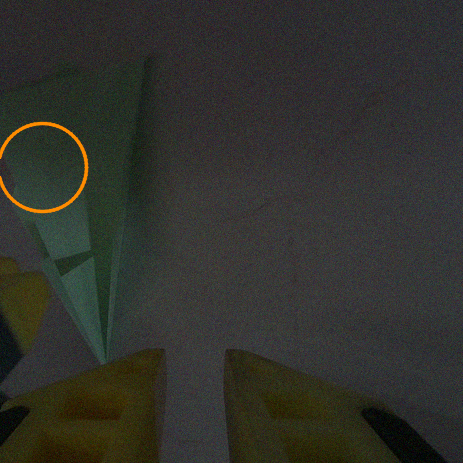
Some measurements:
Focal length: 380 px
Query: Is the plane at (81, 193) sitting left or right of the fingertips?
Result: left
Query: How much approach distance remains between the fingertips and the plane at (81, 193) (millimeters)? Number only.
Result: 137
